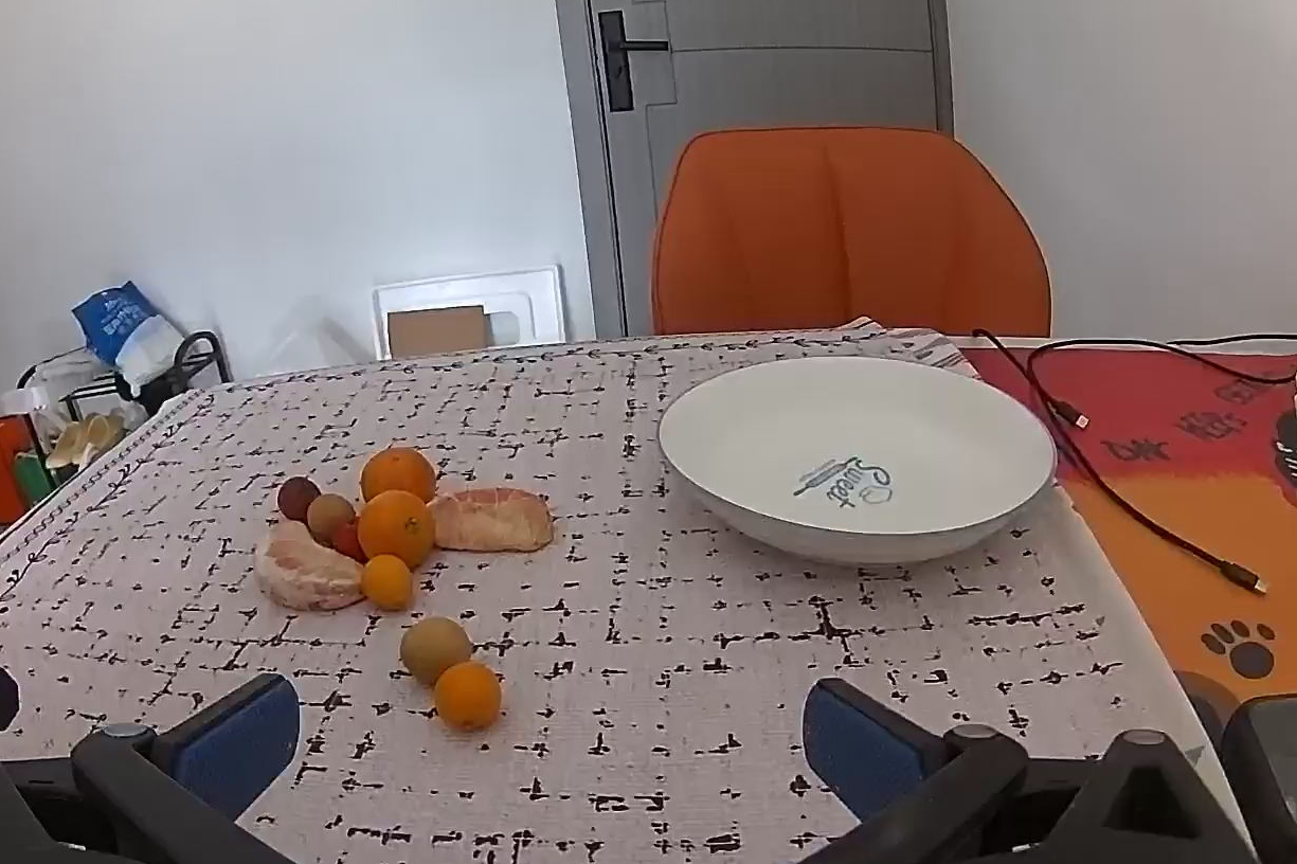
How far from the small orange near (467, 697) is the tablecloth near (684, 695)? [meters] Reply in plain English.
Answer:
Straight-line distance, the tablecloth near (684, 695) to the small orange near (467, 697): 0.080 m.
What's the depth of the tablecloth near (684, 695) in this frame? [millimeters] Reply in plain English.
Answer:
The estimated depth of the tablecloth near (684, 695) from the camera is 285 mm.
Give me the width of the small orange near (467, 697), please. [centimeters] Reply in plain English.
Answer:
A grasp on the small orange near (467, 697) requires a jaw opening of about 2.4 cm.
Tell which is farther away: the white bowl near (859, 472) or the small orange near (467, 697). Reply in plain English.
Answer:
For the white bowl near (859, 472) versus the small orange near (467, 697), the deeper object is the white bowl.
